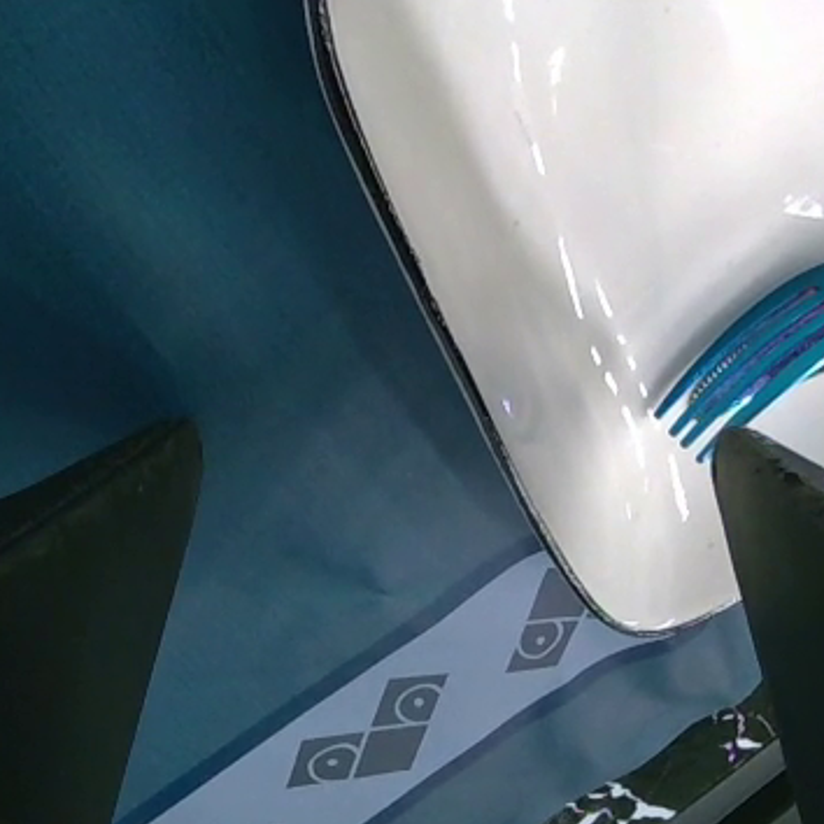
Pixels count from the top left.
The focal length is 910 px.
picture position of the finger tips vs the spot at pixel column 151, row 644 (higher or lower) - higher
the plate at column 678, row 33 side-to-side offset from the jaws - 3.5 cm to the right
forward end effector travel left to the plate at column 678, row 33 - 4.5 cm
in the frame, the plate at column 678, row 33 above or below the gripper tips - above
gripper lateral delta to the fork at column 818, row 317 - 6.7 cm to the right
